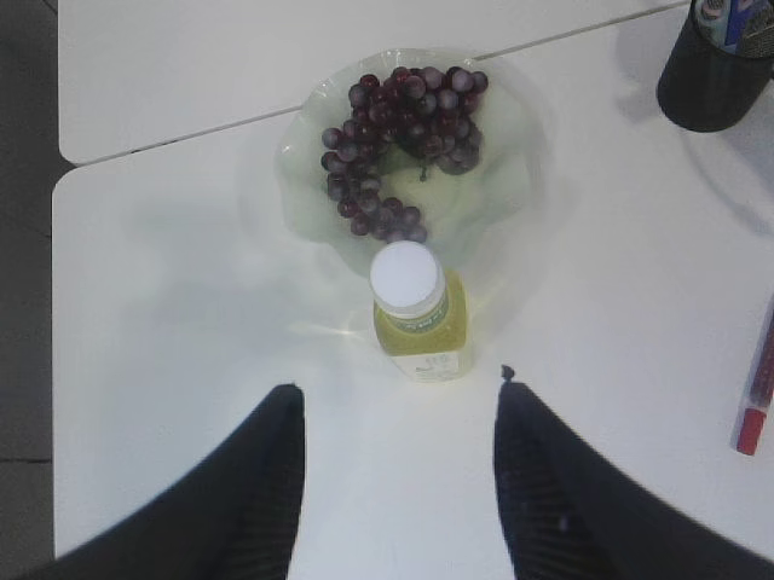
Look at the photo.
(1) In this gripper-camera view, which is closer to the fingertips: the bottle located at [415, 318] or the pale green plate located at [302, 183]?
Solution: The bottle
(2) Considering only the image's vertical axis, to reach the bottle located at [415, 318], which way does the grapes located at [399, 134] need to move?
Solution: Down
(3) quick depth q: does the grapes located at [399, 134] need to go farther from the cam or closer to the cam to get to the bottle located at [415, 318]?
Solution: Closer
